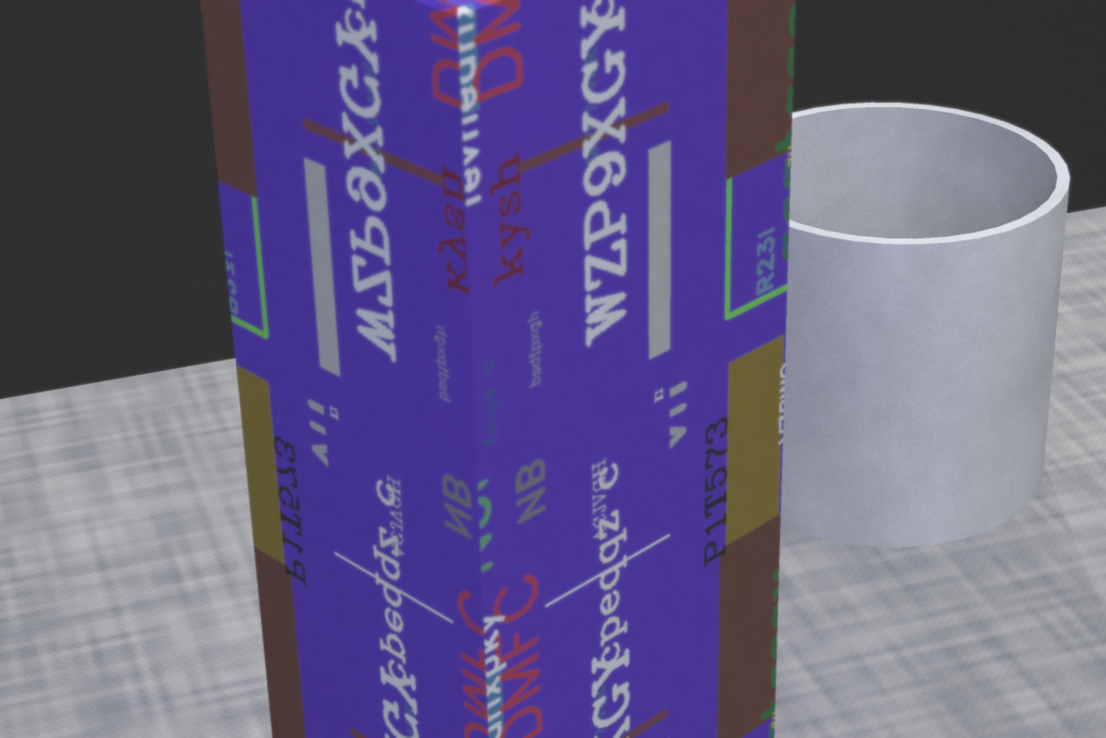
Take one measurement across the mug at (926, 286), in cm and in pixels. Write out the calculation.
True size ≈ 11.8 cm
Edge pixels: (919, 545), (932, 105)
Size in the image = √((932 - 919)² + (545 - 105)²) = 440 px
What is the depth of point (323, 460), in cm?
42.1
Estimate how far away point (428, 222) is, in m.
0.374
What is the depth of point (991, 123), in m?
0.621
